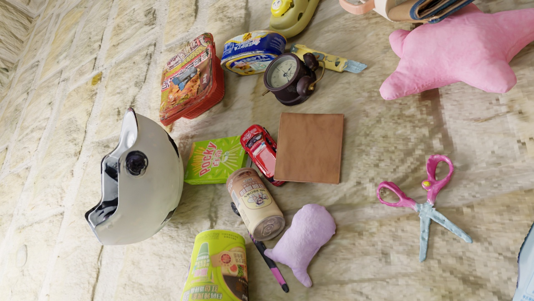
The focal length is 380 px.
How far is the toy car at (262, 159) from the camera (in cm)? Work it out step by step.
Edges: (247, 128), (285, 182)
Actual size ≈ 10.9 cm
Size in pixels = √((285 − 247)² + (182 − 128)²) = 66 px
Distance from the camera = focal length × actual size / size in pixels = 380 × 10.9 / 66 = 62.8 cm
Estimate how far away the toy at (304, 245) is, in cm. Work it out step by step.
Edges: (325, 208), (282, 264)
Actual size ≈ 10.0 cm
Size in pixels = √((325 − 282)² + (264 − 208)²) = 71 px
Distance from the camera = focal length × actual size / size in pixels = 380 × 10.0 / 71 = 53.5 cm
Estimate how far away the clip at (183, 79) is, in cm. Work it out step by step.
Edges: (193, 66), (176, 85)
Actual size ≈ 5.2 cm
Size in pixels = √((193 − 176)² + (85 − 66)²) = 25 px
Distance from the camera = focal length × actual size / size in pixels = 380 × 5.2 / 25 = 79.0 cm
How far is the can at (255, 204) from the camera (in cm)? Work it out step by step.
Edges: (237, 169), (273, 238)
Actual size ≈ 12.4 cm
Size in pixels = √((273 − 237)² + (238 − 169)²) = 78 px
Distance from the camera = focal length × actual size / size in pixels = 380 × 12.4 / 78 = 60.4 cm
